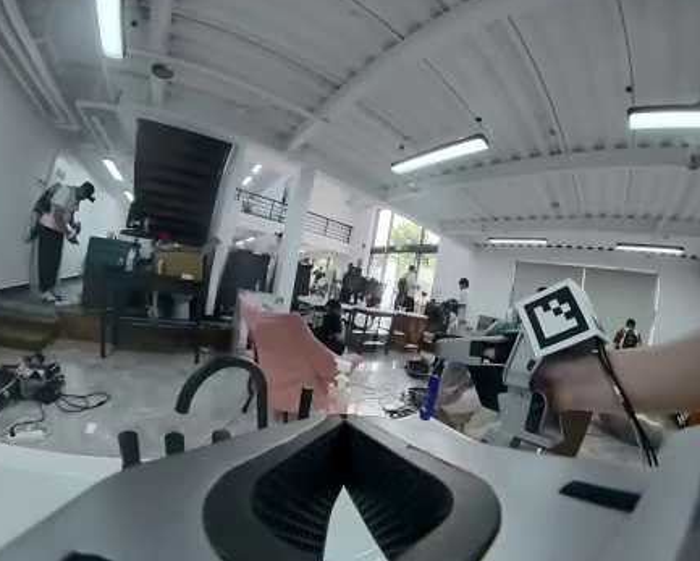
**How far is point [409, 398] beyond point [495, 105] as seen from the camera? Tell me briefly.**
Around 0.64 metres deeper.

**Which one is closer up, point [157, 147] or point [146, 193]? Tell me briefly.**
Point [157, 147] is in front.

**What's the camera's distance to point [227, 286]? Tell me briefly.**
It's about 3.00 metres away.

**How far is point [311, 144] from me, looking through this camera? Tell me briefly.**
3.17 metres or so.

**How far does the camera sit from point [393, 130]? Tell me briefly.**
Its depth is about 2.57 metres.

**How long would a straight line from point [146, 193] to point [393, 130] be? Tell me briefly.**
About 3.71 metres, straight-line.

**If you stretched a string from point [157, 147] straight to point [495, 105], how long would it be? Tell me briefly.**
Estimated: 4.06 metres.

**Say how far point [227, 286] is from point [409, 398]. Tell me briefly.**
~2.64 metres

